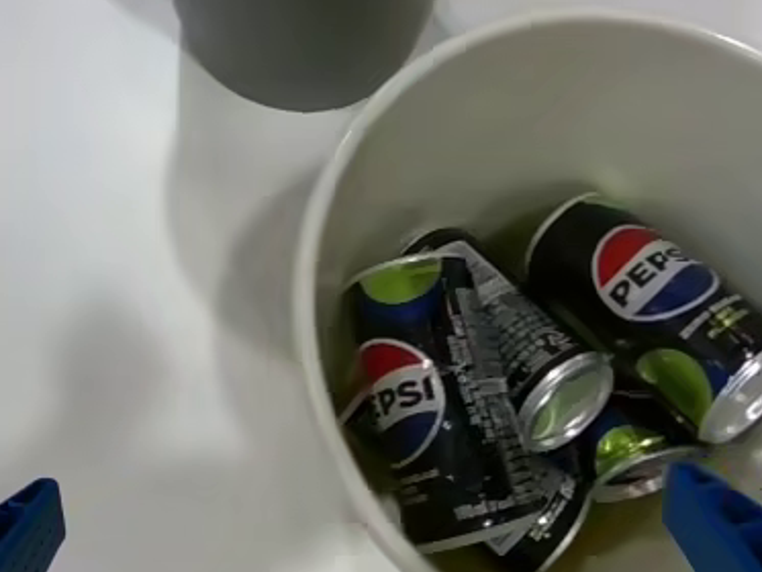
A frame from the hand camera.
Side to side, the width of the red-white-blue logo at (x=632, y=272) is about 4.5 centimeters.
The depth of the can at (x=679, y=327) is 30.2 centimeters.
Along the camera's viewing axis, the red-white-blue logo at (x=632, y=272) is 31.7 centimeters out.
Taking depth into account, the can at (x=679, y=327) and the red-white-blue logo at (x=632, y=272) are 2.8 centimeters apart.
